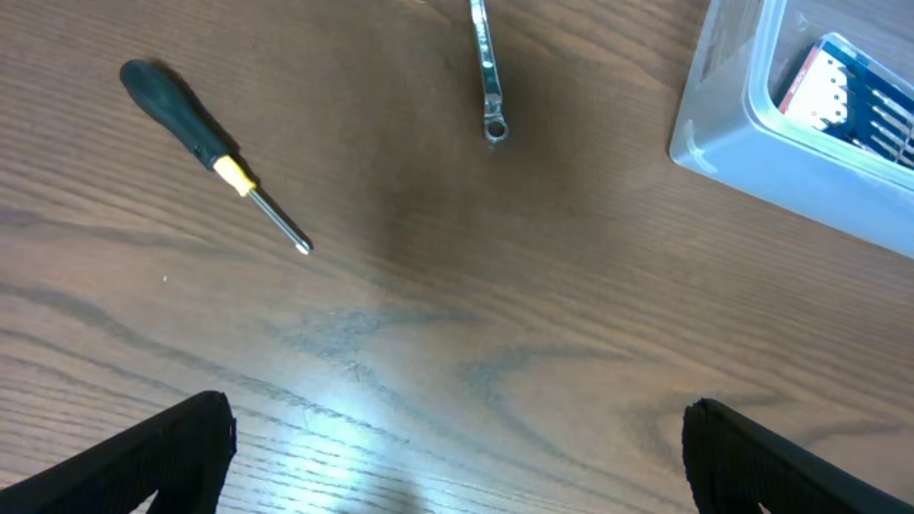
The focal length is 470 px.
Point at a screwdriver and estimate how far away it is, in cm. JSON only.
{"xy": [163, 97], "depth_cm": 26.3}
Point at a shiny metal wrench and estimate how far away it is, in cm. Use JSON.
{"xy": [493, 120], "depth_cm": 29.5}
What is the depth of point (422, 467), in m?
0.277
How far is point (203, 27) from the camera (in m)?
0.285
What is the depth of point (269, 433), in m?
0.269
